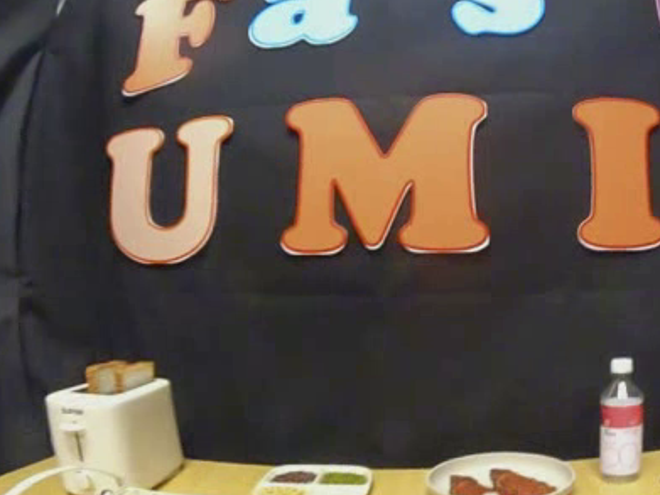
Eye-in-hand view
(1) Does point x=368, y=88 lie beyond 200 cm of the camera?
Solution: No.
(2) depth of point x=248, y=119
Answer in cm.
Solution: About 97.0 cm.
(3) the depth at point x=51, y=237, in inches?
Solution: I'd say 41.1 in.
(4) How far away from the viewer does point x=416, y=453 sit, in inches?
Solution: It's 32.1 in away.
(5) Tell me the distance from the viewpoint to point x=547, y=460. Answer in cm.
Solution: Roughly 63.4 cm.
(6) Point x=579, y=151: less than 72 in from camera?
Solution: Yes.
